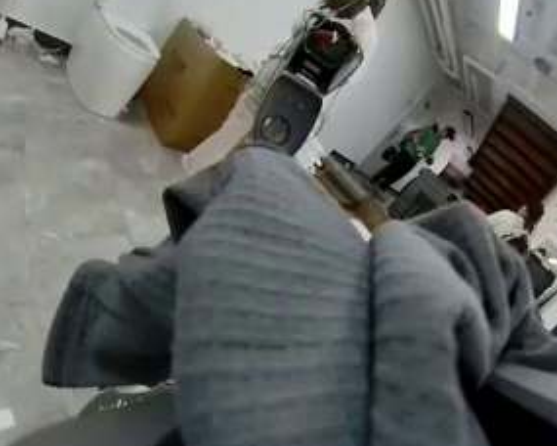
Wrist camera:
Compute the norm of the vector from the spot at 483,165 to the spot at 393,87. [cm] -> 194.5 cm
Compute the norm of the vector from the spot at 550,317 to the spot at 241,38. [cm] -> 405.2 cm
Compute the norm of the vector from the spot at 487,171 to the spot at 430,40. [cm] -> 224.0 cm
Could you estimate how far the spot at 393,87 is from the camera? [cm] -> 377.9 cm
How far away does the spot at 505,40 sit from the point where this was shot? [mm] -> 2289 mm
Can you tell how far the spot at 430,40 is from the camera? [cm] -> 325.6 cm
